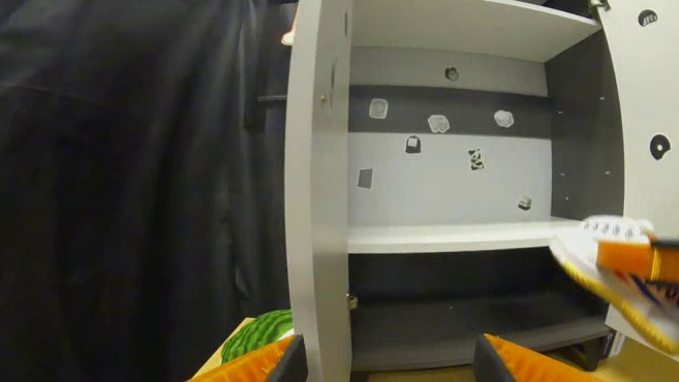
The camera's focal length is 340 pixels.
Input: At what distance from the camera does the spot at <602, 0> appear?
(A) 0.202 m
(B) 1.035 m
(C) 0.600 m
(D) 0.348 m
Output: D
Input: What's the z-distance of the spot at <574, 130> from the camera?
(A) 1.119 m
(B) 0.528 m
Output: B
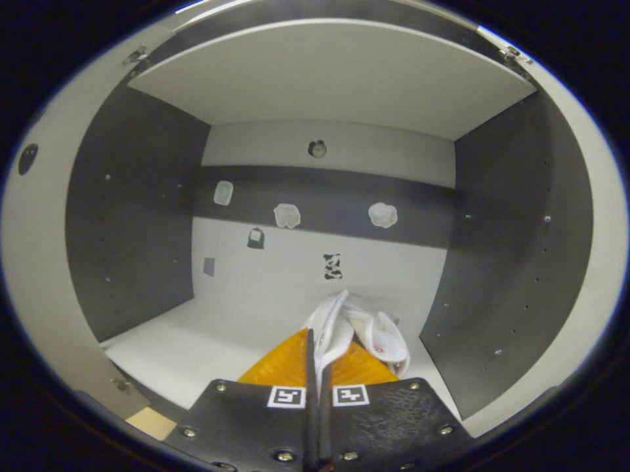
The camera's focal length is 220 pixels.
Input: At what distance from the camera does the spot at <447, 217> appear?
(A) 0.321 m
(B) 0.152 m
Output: A
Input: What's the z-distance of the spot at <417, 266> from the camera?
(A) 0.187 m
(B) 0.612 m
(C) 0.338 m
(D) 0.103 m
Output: C
